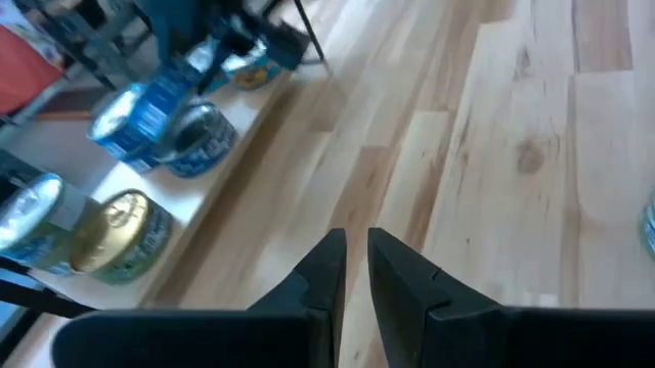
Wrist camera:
Tell me the distance from the camera to the surface at (340, 294). Tell me briefly.

The camera is 6.8cm from the surface at (340, 294).

Estimate depth: the surface at (88, 106). Tell me briefly.

Estimated at 337.0cm.

i need the depth for the surface at (49, 138)
Tell me briefly.

The depth is 325.7cm.

What's the distance from my viewpoint to the surface at (24, 288)? Tell me briefly.

The surface at (24, 288) sits about 22.3cm away.

the depth at the surface at (503, 245)? Tell me briefly.

Depth: 23.3cm.

